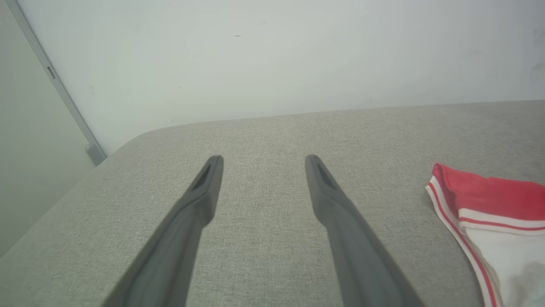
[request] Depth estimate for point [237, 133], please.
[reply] 414 mm
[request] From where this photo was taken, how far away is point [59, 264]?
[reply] 214 mm
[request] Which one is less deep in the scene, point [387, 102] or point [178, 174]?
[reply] point [178, 174]
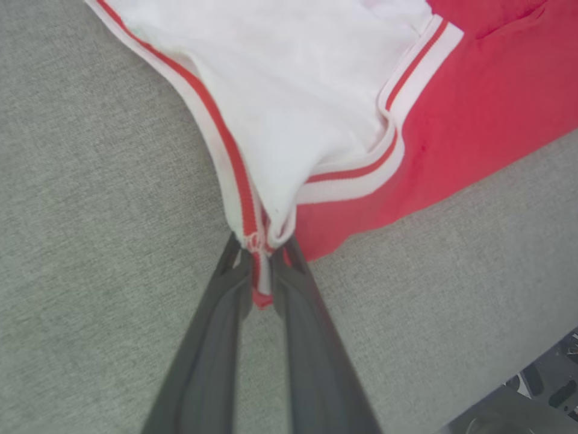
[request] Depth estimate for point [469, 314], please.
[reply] 174 mm
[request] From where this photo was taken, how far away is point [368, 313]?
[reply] 159 mm
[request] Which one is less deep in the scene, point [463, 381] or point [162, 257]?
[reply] point [162, 257]
